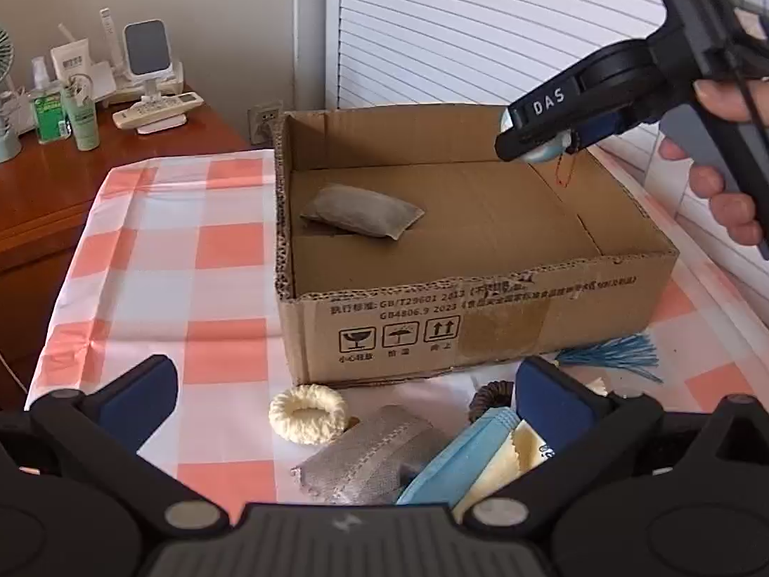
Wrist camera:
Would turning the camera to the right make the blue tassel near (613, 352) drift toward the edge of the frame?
No.
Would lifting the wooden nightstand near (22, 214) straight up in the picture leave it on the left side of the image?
Yes.
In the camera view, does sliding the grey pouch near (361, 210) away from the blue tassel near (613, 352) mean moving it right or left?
Left.
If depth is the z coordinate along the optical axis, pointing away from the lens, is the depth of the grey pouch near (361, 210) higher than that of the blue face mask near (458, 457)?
Yes.
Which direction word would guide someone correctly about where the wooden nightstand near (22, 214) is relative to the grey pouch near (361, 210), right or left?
Left.
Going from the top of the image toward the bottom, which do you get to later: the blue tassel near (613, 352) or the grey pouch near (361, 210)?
The blue tassel.
